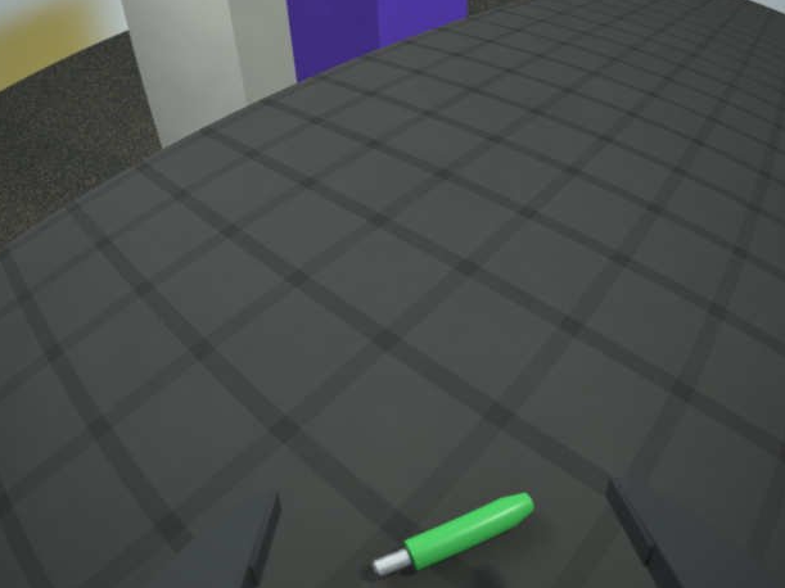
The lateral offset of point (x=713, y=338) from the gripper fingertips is 12.0 cm right.
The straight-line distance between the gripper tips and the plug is 3.5 cm.
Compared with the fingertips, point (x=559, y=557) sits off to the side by 3.7 cm right.
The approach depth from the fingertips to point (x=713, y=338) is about 8.5 cm.
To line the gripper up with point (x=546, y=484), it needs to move 3.6 cm right.
